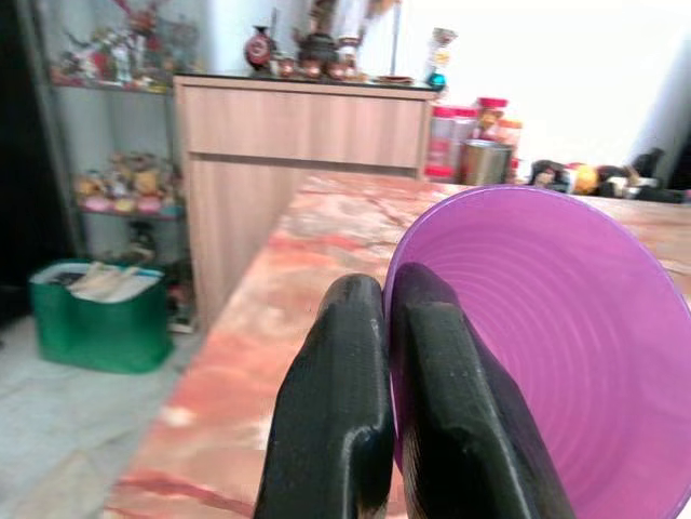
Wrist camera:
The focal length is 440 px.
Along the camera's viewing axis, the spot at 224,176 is 106.3 cm out.
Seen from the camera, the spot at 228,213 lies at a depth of 110.6 cm.
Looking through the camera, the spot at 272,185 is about 106.1 cm away.
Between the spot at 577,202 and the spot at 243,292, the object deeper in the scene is the spot at 243,292.
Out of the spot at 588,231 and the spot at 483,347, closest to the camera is the spot at 483,347.
